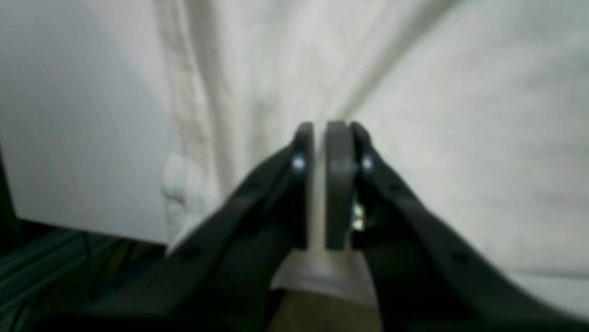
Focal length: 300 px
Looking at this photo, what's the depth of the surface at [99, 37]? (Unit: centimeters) 16.8 cm
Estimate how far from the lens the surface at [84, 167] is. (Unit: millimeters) 201 mm
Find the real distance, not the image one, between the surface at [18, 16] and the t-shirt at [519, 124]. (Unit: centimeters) 26.5 cm
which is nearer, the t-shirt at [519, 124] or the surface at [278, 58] The t-shirt at [519, 124]
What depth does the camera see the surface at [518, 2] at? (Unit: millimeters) 105 mm
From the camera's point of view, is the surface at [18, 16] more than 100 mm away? Yes
